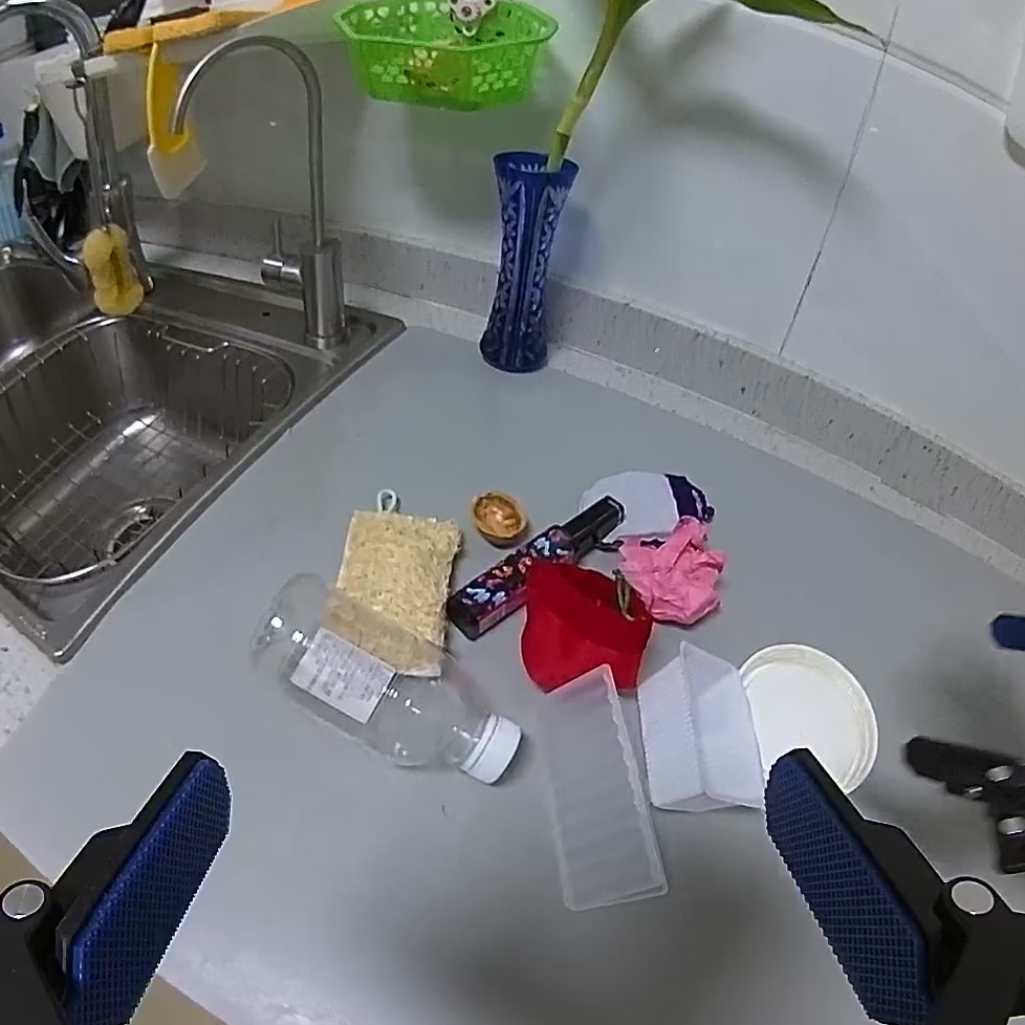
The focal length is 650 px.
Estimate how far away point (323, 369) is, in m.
0.49
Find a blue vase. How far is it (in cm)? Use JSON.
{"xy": [530, 195], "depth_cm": 38.5}
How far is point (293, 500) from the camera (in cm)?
40.2
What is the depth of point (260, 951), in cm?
24.0
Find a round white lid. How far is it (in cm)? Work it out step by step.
Position in the image: (495, 748)
Edges: (476, 779), (511, 720)
Apparent span = sqrt((511 - 476)^2 + (779 - 720)^2) = 69 px
Real span: about 3.2 cm
Depth = focal length * real span / apparent span = 650 * 3.2 / 69 = 30.1 cm
